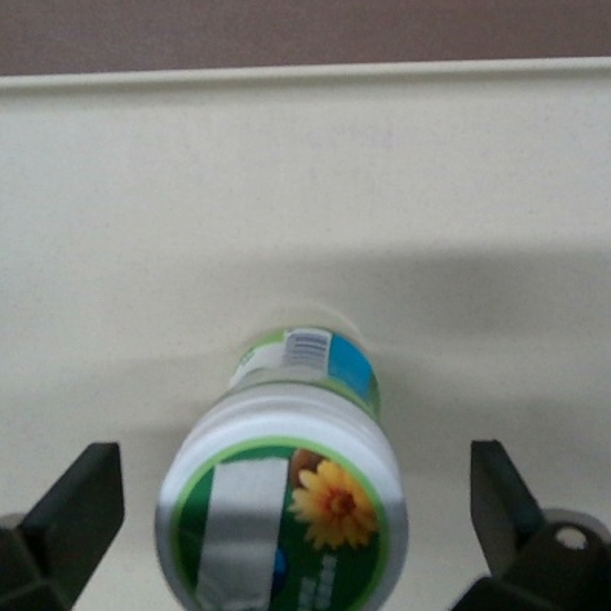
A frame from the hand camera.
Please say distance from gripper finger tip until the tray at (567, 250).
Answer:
around 0.112 m
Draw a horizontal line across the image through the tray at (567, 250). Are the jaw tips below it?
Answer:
yes
